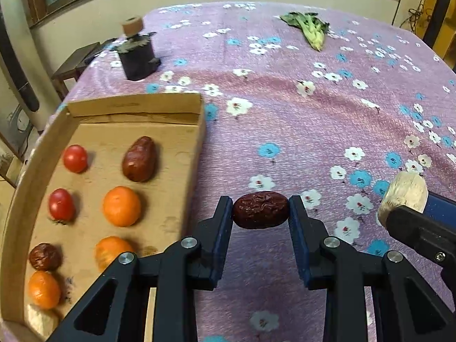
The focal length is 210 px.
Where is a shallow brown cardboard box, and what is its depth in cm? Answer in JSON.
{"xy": [105, 126], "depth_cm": 21.5}
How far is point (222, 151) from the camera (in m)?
0.20
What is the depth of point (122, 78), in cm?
27.4
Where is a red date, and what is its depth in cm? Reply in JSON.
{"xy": [259, 209], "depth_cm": 11.2}
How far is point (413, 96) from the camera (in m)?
0.29
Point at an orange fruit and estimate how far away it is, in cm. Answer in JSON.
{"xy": [122, 203], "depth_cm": 13.6}
